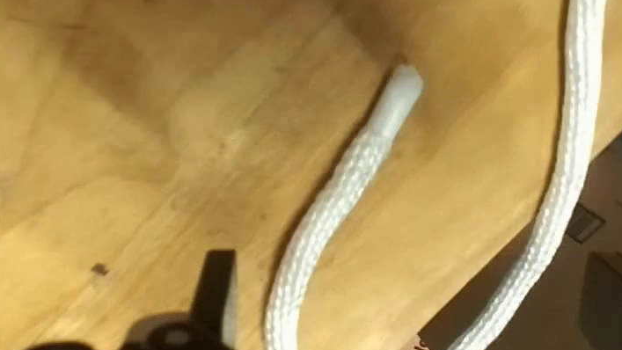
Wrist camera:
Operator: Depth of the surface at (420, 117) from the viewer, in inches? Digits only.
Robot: 10.2
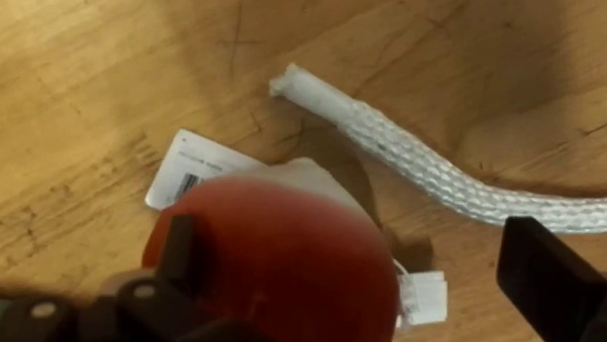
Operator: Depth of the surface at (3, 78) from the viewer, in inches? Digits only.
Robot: 7.1
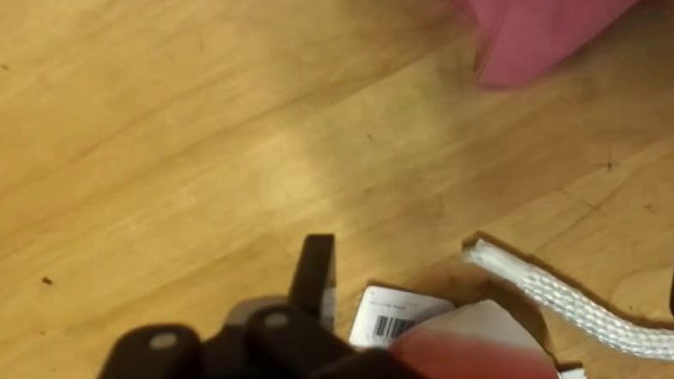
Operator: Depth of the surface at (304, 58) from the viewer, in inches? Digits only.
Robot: 9.7
